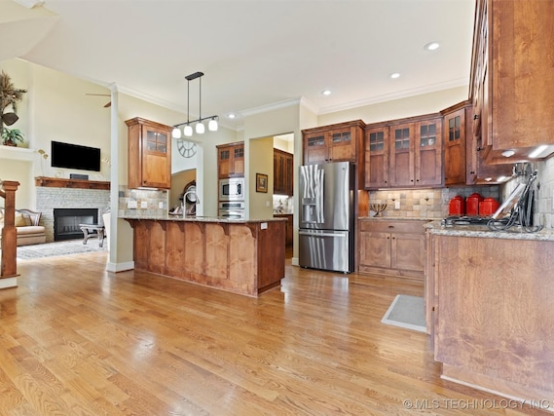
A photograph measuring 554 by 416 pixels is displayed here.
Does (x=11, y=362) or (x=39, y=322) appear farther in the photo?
(x=39, y=322)

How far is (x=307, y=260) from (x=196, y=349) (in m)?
3.07

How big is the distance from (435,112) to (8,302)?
6179 millimetres

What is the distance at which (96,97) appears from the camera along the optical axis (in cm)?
958

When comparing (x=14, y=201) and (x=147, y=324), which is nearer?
(x=147, y=324)

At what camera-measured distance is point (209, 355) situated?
2.06 m

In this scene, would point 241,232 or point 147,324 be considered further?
point 241,232

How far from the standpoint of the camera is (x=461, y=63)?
158 inches

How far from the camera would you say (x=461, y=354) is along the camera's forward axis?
1.75m

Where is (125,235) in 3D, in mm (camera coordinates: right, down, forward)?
(-2543, 457, 4813)

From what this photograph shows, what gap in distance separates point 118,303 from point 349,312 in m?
2.48

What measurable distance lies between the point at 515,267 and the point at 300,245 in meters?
3.59

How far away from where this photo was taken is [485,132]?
1.79 m

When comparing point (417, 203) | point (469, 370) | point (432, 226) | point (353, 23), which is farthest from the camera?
point (417, 203)

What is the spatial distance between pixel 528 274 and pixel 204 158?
606cm

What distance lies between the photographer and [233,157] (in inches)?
263

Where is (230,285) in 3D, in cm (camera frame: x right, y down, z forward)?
(-60, 99, 370)

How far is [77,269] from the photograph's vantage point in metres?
4.90

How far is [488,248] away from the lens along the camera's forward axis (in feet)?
5.56

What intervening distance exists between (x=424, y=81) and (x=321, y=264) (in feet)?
10.7

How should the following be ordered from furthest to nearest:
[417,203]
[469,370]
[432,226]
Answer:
[417,203] → [432,226] → [469,370]

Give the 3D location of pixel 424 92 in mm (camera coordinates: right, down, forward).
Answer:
(2396, -1881, 4812)

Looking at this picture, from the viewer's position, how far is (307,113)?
17.9ft
